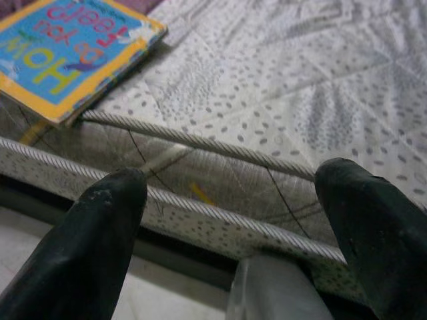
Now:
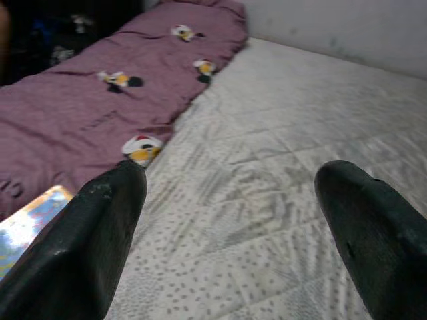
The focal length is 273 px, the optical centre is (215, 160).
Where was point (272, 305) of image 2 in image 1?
[361, 78]
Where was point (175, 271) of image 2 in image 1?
[235, 58]
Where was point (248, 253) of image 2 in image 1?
[319, 40]
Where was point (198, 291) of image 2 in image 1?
[266, 71]
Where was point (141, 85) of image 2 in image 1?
out of view
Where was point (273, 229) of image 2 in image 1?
[344, 21]
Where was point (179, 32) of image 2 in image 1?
out of view
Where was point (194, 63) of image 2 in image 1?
out of view
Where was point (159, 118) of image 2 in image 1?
out of view
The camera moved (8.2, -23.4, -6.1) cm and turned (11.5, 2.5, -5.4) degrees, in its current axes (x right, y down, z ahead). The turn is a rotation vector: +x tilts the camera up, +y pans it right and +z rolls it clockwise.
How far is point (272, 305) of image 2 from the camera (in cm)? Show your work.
In image 1: (361, 78)
Lens distortion: small
With the camera's turn undone = (361, 78) rotated by (-11.5, -2.5, 5.4) degrees = (346, 149)
Shift in y = 149 - 305 = -156 px
Pixels from centre = 149 - 160 = -11 px
Depth = (focal length * move down - pixels from centre * move ahead) / shift = (273 * (-23.4) - (-11) * (-6.1)) / (-156) = (-6388.2 - 67.1) / (-156) = -6455.3 / (-156) = 41.4 cm
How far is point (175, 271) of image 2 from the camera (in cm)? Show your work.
In image 1: (235, 58)
Lens distortion: small
With the camera's turn undone = (235, 58) rotated by (-11.5, -2.5, 5.4) degrees = (229, 119)
Shift in y = 119 - 271 = -152 px
Pixels from centre = 119 - 160 = -41 px
Depth = (focal length * move down - pixels from centre * move ahead) / shift = (273 * (-23.4) - (-41) * (-6.1)) / (-152) = (-6388.2 - 250.1) / (-152) = -6638.3 / (-152) = 43.7 cm
